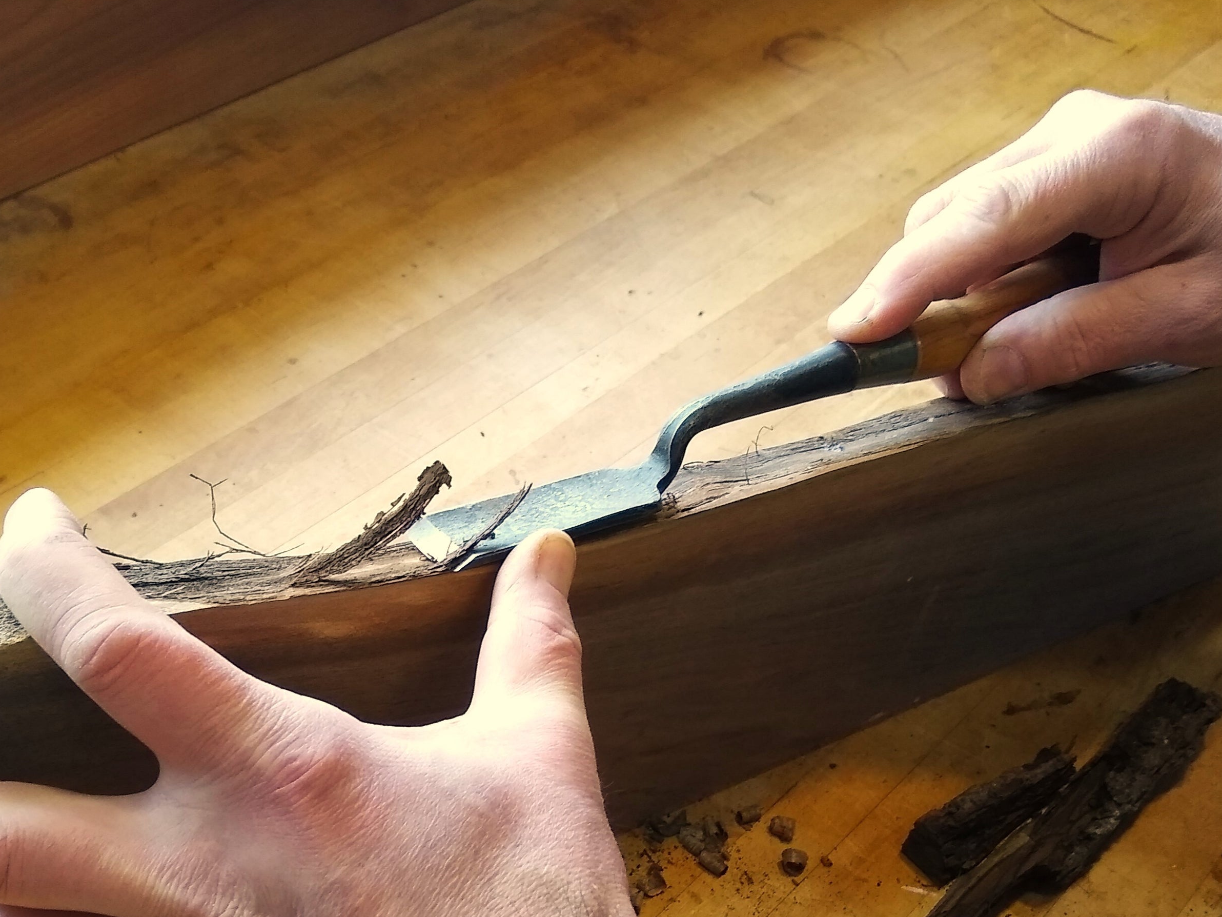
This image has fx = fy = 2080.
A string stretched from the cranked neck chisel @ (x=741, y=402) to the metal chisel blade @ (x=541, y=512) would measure 6.5 centimeters.
